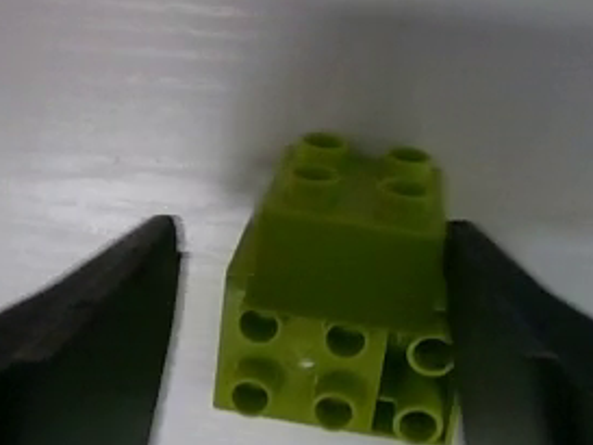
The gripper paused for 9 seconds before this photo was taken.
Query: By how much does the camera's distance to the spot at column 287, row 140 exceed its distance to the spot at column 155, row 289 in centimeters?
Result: Around 3.7 cm, I think.
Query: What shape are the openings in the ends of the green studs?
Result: The openings are round.
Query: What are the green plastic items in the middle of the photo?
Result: They are toy building bricks joined together.
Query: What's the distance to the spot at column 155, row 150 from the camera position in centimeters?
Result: 17.0 cm.
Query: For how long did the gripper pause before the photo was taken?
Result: 9 seconds
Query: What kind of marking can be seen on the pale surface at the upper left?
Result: Light horizontal streaks
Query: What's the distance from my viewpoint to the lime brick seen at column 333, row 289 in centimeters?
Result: Depth: 14.5 cm.
